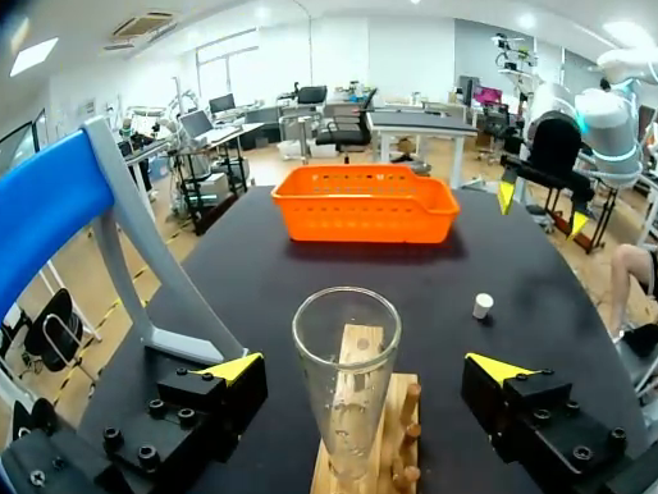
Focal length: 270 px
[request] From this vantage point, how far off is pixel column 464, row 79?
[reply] Somewhere near 3.880 meters.
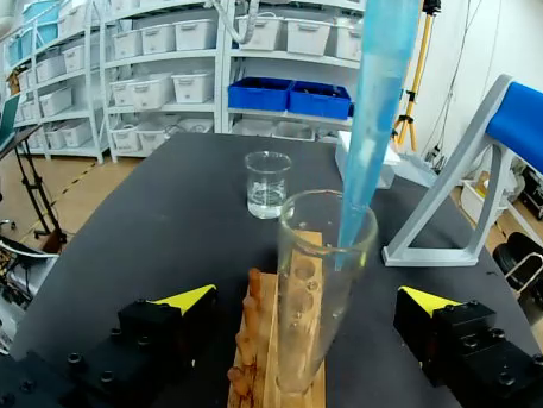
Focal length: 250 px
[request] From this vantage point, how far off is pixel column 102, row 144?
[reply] Somewhere near 2.102 meters.
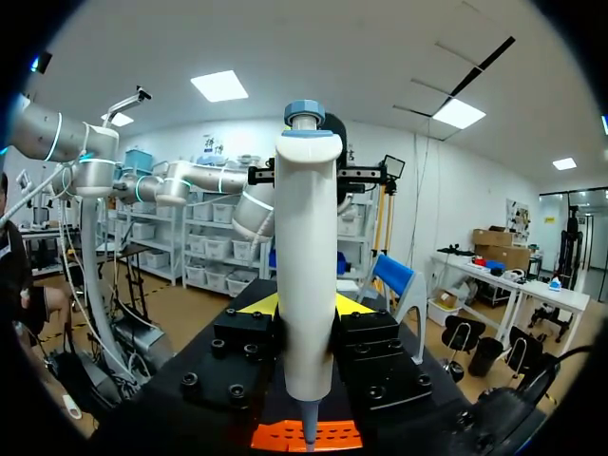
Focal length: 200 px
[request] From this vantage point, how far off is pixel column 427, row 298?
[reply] Somewhere near 2.561 meters.
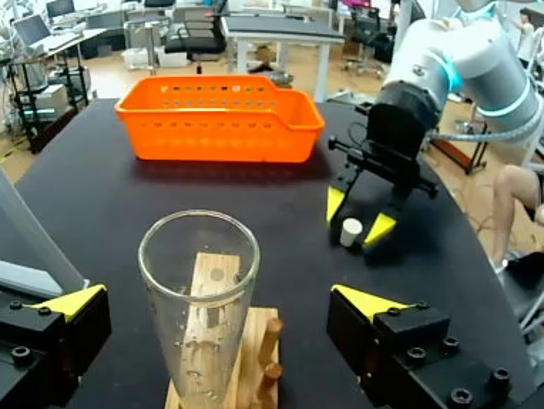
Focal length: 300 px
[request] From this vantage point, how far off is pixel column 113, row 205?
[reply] Somewhere near 0.344 meters.
